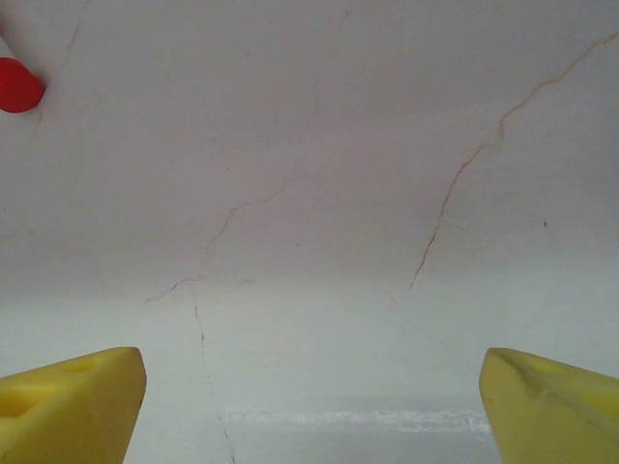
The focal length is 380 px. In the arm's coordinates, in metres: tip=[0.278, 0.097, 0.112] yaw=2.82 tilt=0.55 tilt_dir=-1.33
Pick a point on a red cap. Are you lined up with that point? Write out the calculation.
Red cap: pixel (22, 91)
Going straight down, the gripper lands at: (374, 298)
Gap right in the picture ≈ -0.225 m
Gap up in the picture ≈ 0.120 m
Picture right, in the arm's axes = (cos(yaw), sin(yaw)) = (cos(2.82), sin(2.82)) = (-0.949, 0.316)
Picture up, in the arm's axes = (-sin(yaw), cos(yaw)) = (-0.316, -0.949)
Move = gap right × picture right + gap up × picture up = -0.225 × (-0.949, 0.316) + 0.120 × (-0.316, -0.949) = (0.176, -0.185) m
Target = tip + move = (0.278, 0.097) + (0.176, -0.185) = (0.454, -0.088) m
Distance to move = √(0.176² + (-0.185)²) = 0.255 m
Lined up (within 0.02 m)? 0.255 ≥ 0.02, so no
